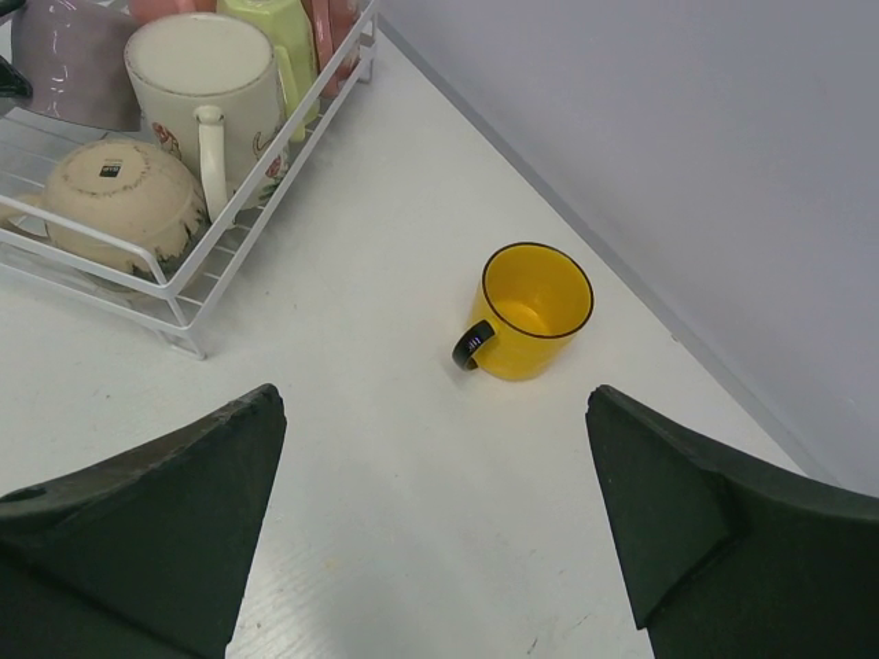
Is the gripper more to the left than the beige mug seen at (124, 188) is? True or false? False.
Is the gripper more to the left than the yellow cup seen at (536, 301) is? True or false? True.
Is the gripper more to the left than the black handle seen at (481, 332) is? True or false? True.
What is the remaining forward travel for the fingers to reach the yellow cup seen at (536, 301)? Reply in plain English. The forward offset of the yellow cup seen at (536, 301) from the gripper's fingertips along the gripper's pointing direction is 9.6 inches.
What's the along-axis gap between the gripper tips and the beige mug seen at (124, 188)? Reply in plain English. In the gripper's forward direction, the gap from the tips to the beige mug seen at (124, 188) measures 7.9 inches.
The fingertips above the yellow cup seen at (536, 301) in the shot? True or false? False.
